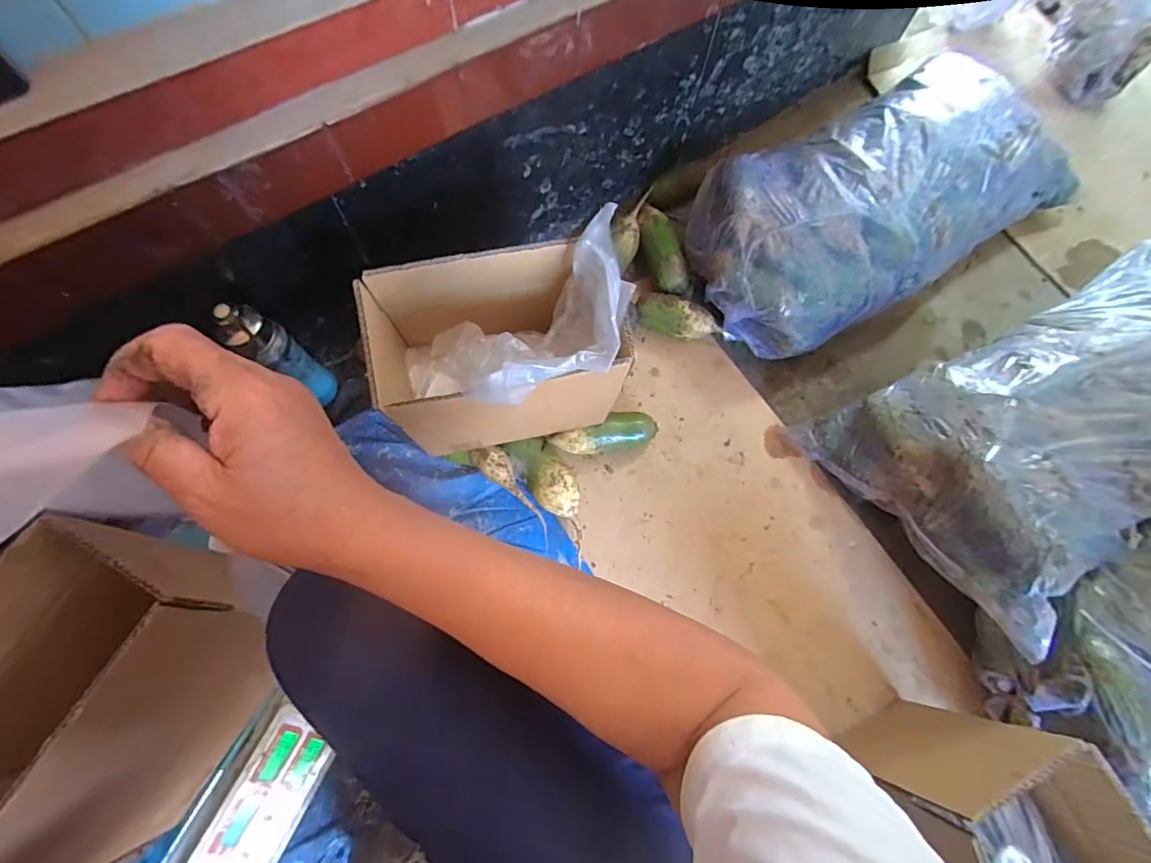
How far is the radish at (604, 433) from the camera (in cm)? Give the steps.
Opposite edges: (548, 443), (656, 422)
True size ≈ 16.4 cm
Size in pixels = √((656 - 548)² + (443 - 422)²) = 110 px
Focal length ≈ 520 px
Depth = focal length × true size / size in pixels = 520 × 16.4 / 110 = 77.5 cm
